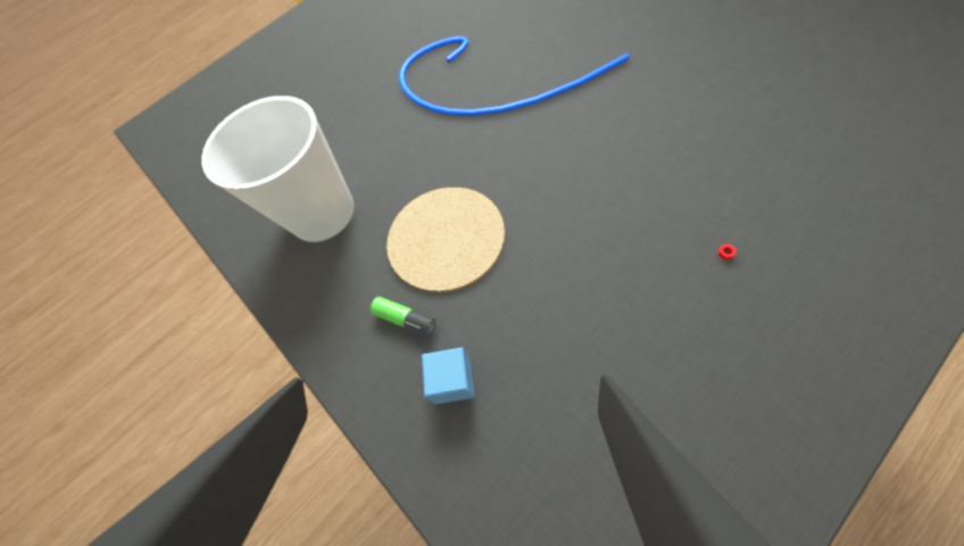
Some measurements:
The lateral and vertical move bringing the gripper in line with the cup at (268, 149) is 167 mm to the left and 70 mm up.
The lateral and vertical move bringing the gripper in line with the nut at (729, 249) is 189 mm to the right and 2 mm up.
Along where the gripper points, the separation between its tips and the block at (447, 375) is 118 mm.
